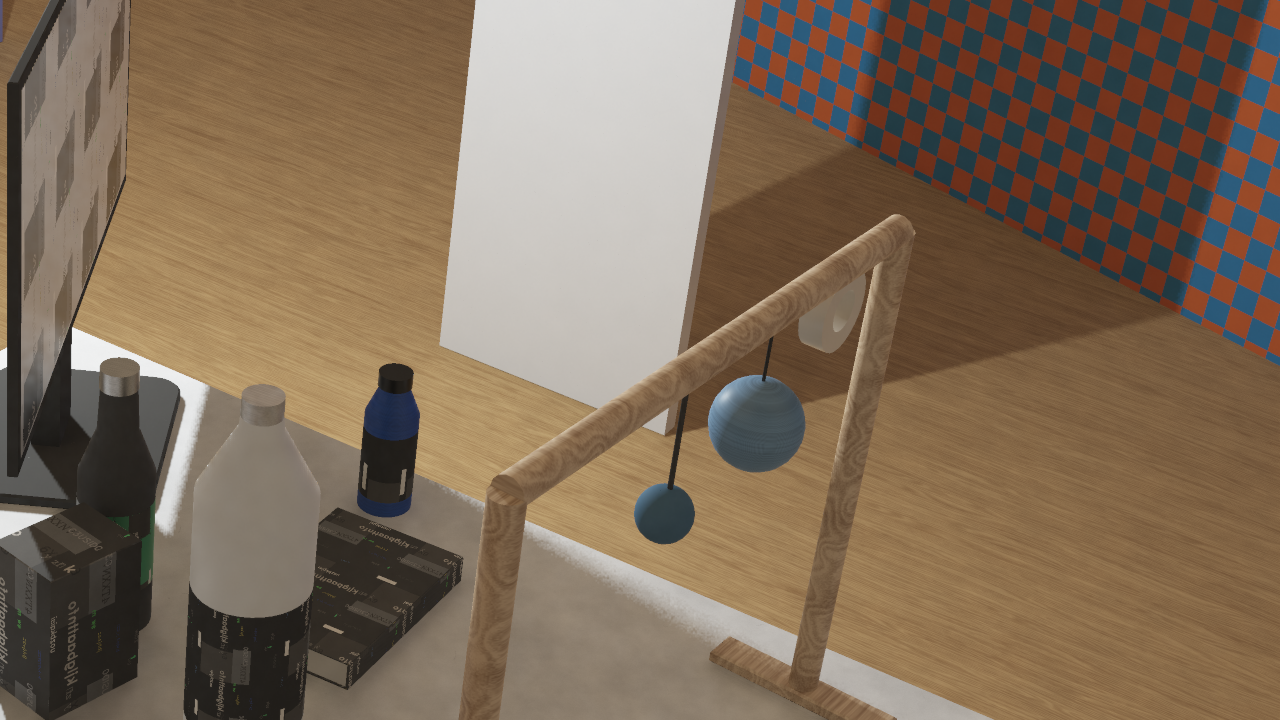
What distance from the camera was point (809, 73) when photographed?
185.21 inches

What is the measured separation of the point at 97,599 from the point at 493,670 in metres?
0.48

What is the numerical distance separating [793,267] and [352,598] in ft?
7.73

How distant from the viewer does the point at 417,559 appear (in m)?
1.94

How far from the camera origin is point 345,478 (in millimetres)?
2076

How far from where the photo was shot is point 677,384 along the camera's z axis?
4.685 ft

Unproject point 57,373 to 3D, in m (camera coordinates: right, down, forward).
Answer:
(-0.504, 0.012, 2.003)

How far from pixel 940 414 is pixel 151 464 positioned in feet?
7.07

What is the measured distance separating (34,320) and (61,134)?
0.15 m

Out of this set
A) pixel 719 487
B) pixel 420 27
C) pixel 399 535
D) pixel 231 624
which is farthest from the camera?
pixel 420 27

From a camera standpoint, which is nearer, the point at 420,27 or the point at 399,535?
the point at 399,535

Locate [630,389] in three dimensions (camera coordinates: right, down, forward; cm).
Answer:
(-0.6, 1.8, 140.8)

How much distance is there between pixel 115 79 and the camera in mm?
2091

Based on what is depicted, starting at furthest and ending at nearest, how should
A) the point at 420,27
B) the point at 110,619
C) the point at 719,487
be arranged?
the point at 420,27
the point at 719,487
the point at 110,619

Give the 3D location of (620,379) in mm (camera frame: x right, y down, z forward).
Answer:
(-30, 30, 3579)

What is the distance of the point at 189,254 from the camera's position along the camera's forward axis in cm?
389.0

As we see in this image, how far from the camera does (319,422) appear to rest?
3.48 meters

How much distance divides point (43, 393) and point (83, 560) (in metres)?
0.21

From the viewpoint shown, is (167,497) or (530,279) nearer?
(167,497)

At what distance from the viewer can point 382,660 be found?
1.85m

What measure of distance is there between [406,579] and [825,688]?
0.36 metres

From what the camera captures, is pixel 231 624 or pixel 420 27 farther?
pixel 420 27

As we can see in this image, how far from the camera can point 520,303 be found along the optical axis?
11.866 ft
